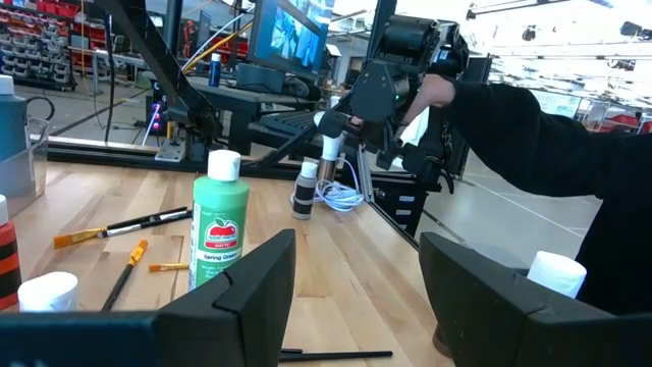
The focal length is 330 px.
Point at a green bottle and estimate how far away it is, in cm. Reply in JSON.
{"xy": [220, 194], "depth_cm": 29.3}
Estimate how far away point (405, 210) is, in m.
1.02
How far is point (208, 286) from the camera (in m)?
0.07
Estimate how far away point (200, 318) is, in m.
0.05
